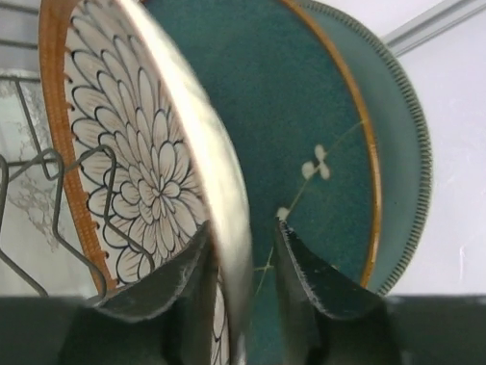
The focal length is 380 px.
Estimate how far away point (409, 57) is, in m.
0.512
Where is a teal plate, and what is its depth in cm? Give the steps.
Position in the image: (390, 96)
Endpoints: (347, 15), (410, 258)
Size in the image = sqrt((410 - 347)^2 + (258 - 15)^2) = 251 px
True size ≈ 13.6 cm
Distance = focal length * true size / size in the image = 380 * 13.6 / 251 = 20.6 cm
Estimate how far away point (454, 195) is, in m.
0.504
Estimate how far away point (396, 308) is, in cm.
3.4
